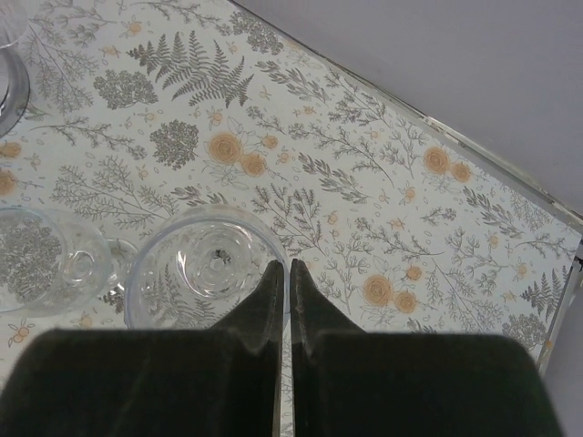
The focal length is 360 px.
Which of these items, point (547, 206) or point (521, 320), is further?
point (547, 206)

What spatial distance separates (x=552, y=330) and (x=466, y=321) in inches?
5.35

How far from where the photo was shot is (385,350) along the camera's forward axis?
0.033 m

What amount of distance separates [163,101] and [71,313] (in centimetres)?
26.7

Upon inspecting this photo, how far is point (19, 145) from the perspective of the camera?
0.402 metres

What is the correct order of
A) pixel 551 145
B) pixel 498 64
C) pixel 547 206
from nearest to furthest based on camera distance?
pixel 498 64, pixel 551 145, pixel 547 206

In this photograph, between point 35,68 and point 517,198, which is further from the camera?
point 517,198

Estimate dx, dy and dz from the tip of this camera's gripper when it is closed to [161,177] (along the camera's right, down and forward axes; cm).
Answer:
(-15.4, -7.3, 27.7)

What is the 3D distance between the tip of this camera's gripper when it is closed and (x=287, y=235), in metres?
0.293

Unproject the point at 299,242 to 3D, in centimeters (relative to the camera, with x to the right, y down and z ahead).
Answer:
(0.9, 2.5, 44.4)

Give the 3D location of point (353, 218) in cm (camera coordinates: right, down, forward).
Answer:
(8.0, -0.5, 46.3)

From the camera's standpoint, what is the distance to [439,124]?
1.692 ft

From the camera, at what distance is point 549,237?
20.30 inches

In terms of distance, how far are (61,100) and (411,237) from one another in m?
0.464

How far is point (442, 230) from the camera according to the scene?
484 mm

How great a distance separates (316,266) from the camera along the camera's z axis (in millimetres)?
443

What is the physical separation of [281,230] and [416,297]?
19.6cm

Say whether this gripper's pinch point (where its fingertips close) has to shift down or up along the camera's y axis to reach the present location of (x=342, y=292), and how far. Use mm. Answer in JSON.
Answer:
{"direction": "down", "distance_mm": 68}

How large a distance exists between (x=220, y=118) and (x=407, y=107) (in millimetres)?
265

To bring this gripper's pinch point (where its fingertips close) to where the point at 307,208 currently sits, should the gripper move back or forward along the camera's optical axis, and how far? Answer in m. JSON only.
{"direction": "forward", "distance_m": 0.304}

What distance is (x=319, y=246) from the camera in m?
0.448

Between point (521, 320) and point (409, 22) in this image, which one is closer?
point (409, 22)

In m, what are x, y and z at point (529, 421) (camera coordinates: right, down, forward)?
(0.020, 0.016, 0.029)

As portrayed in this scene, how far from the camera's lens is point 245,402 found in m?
0.045

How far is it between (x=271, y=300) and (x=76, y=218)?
1.261 ft

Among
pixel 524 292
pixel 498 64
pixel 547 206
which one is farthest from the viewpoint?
pixel 547 206

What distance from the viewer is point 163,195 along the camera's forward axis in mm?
422
